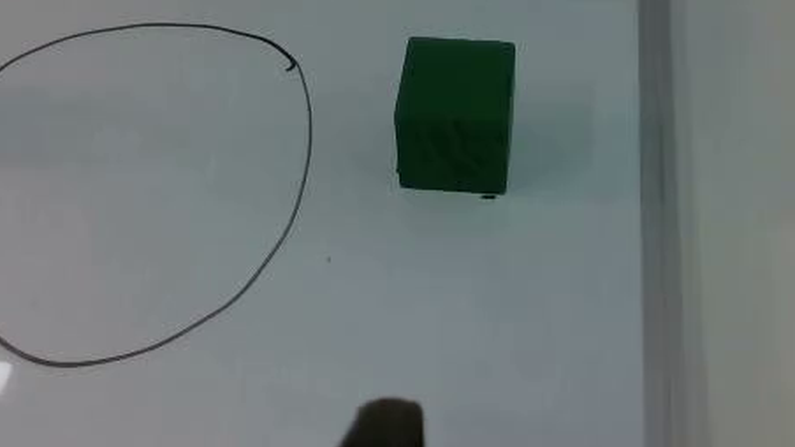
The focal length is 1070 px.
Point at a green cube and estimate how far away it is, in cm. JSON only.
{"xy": [456, 113], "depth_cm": 45.1}
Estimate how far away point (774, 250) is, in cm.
46.3
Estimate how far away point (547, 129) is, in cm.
51.2
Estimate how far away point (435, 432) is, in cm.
40.9
